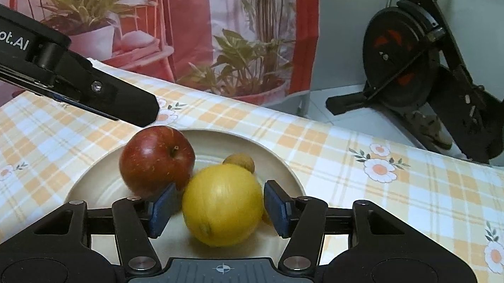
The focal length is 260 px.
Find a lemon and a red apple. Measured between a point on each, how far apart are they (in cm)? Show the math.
Lemon: pixel (223, 198), depth ≈ 13.4 cm
Red apple: pixel (158, 157), depth ≈ 19.3 cm
Gap in the image plane ≈ 5.0 cm
Depth gap = 19.3 - 13.4 = 5.9 cm
Distance = √(gap in the image plane² + depth gap²) = √(5.0² + 5.9²) = 7.7 cm
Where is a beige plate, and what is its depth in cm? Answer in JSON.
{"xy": [100, 187], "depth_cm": 22.5}
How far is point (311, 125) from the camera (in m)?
0.314
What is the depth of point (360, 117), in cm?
114.6
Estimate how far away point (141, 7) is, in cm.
59.3
